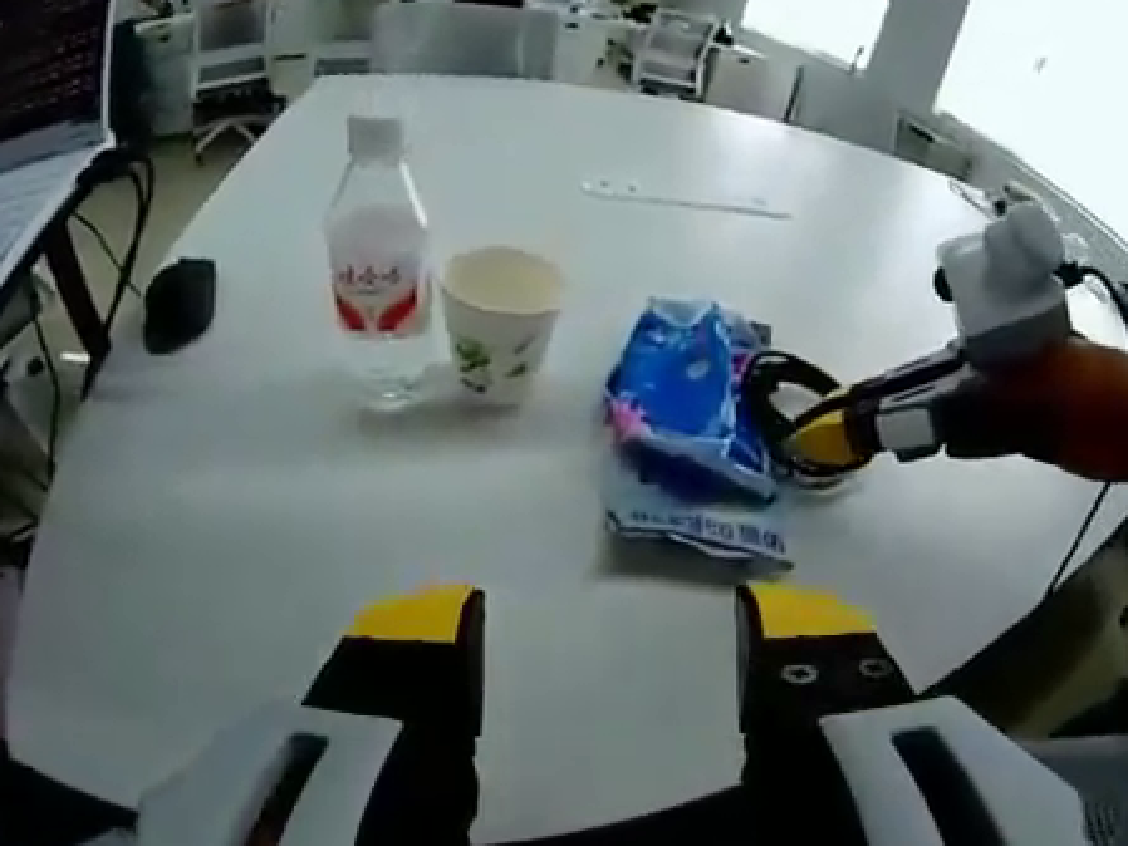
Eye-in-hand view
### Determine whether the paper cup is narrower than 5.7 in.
yes

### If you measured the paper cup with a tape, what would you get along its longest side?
3.5 in

